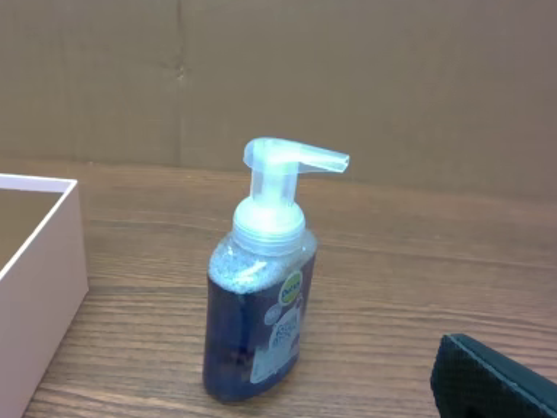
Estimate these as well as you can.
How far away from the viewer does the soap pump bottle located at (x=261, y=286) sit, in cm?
26.7 cm

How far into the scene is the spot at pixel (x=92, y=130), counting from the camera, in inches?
23.6 in

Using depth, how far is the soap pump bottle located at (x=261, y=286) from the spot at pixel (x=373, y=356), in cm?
14.2 cm

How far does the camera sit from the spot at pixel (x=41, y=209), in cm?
34.6 cm

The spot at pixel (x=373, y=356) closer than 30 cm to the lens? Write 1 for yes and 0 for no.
0

